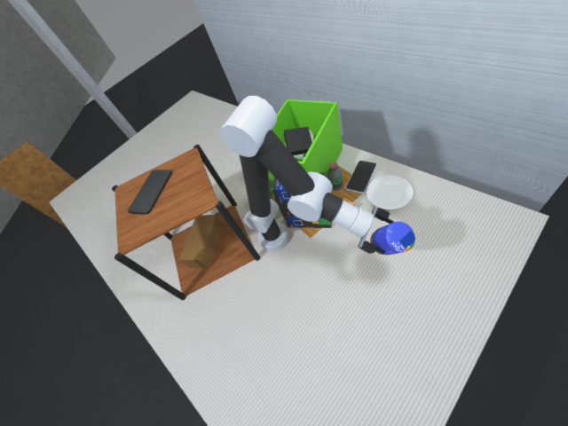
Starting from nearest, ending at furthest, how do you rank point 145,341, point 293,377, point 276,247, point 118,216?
point 293,377 → point 118,216 → point 276,247 → point 145,341

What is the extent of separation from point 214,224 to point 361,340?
605 mm

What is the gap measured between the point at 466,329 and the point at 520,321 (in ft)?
3.27

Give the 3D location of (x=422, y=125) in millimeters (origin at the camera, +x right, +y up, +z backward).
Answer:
(585, 368, -1203)

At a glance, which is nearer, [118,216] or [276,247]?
[118,216]

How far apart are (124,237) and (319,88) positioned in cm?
115.0

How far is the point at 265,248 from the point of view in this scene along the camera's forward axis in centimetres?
97.4

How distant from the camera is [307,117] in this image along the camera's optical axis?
3.626 feet

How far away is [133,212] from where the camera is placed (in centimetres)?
78.4

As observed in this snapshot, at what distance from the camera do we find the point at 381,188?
3.305 feet

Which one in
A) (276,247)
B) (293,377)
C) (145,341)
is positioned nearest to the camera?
(293,377)

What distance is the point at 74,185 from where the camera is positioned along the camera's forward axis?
4.979 feet

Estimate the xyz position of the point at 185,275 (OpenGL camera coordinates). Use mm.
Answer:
(-347, -220, -1003)

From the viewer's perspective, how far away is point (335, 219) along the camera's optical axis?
65.9 cm

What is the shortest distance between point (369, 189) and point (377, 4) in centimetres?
62.7

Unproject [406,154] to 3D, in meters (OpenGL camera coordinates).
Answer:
(0.592, 0.282, -1.387)

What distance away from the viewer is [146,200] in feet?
2.62

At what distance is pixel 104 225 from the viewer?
1.27 meters

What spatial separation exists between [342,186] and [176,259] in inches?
26.29

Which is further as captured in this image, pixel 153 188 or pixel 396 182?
pixel 396 182

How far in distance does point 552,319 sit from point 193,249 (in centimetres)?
167.3

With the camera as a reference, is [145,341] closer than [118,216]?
No

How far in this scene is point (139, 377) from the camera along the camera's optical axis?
5.552 feet
